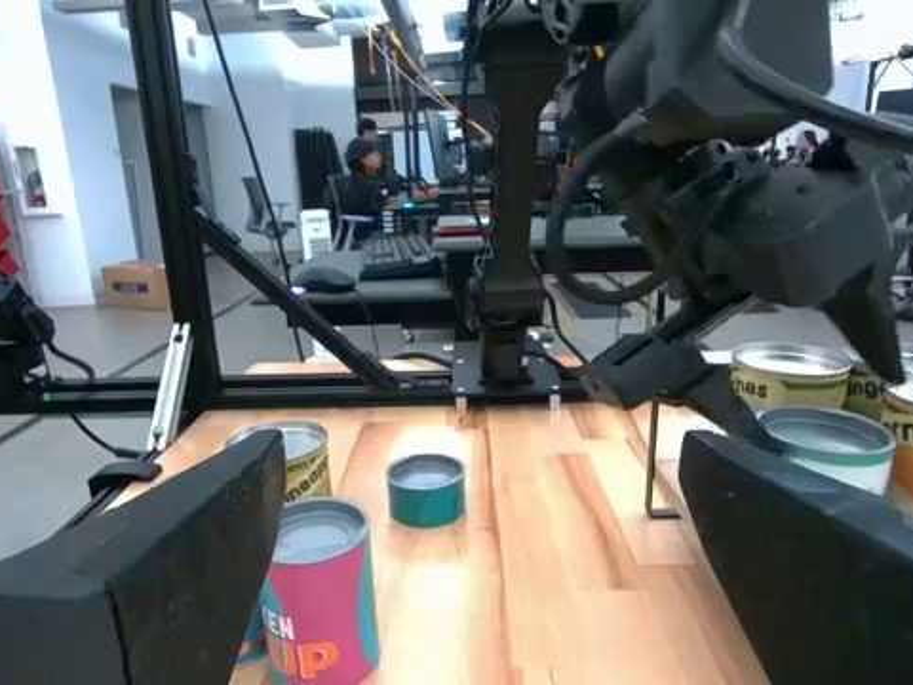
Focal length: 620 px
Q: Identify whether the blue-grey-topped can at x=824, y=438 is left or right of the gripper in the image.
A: right
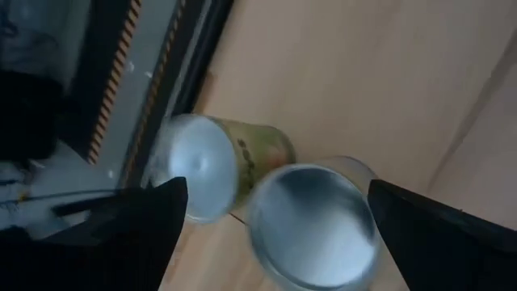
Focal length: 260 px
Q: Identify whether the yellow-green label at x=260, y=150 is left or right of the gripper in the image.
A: left
